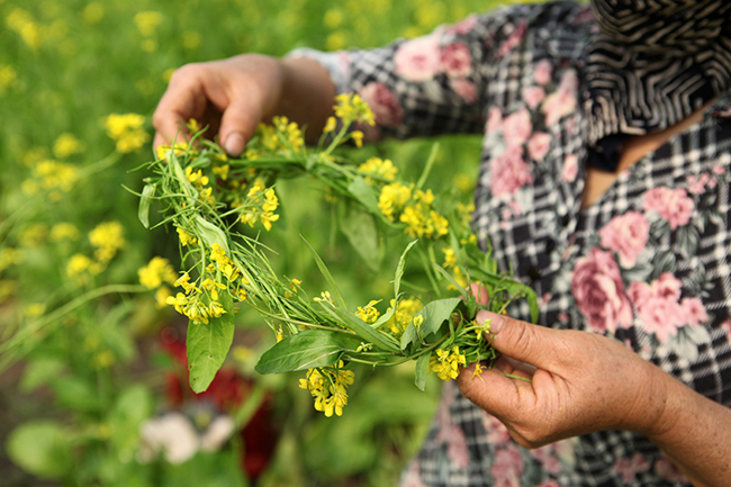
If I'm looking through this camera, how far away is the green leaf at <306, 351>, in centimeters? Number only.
40
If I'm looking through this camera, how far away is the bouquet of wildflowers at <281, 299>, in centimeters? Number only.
42
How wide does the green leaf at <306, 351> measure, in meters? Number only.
0.02
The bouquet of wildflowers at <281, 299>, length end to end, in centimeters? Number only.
28
